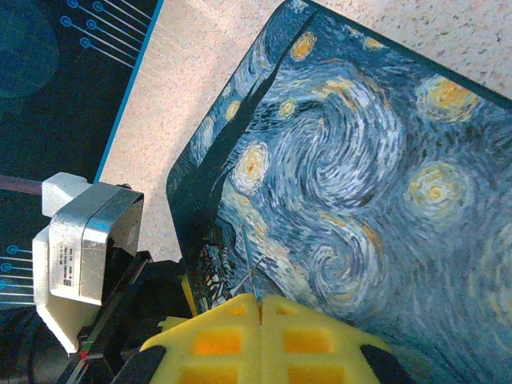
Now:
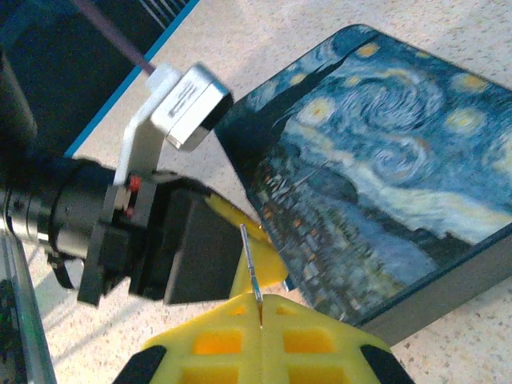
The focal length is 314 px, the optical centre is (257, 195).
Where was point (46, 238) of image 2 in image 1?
out of view
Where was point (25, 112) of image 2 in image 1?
moved
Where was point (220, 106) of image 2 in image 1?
moved
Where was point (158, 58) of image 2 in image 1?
[130, 104]
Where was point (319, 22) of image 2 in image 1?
[260, 24]
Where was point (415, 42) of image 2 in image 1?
[369, 25]
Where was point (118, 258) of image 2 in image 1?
moved
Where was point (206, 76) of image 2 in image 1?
moved
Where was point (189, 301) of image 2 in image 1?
out of view
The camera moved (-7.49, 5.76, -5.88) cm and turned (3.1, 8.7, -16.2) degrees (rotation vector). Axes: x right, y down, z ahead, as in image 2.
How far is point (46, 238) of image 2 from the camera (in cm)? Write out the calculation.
Same point in image 1: out of view, so can't triangulate
Estimated depth ≈ 16.7 cm
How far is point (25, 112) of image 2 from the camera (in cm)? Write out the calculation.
Same point in image 1: it moved, so can't triangulate
Estimated depth ≈ 15.8 cm
